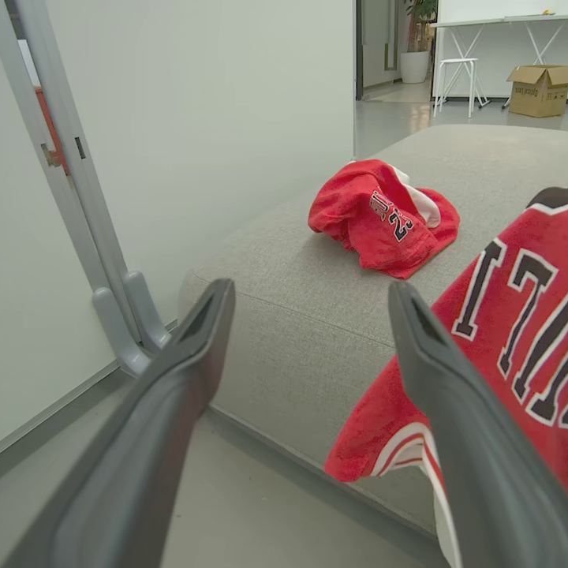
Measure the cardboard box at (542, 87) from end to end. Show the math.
Actual span ≈ 32.4 cm
Endpoints: (542, 65), (542, 117)
Apparent span = 117 - 65 = 52 px
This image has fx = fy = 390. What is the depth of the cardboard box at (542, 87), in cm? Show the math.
Depth = focal length × actual span / apparent span = 390 × 32.4 / 52 = 243.0 cm
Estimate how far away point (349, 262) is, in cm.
48.4
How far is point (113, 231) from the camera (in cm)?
71.3
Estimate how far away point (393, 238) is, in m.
0.428
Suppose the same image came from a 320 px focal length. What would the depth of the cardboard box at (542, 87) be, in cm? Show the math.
Depth = focal length × actual span / apparent span = 320 × 32.4 / 52 = 199.4 cm
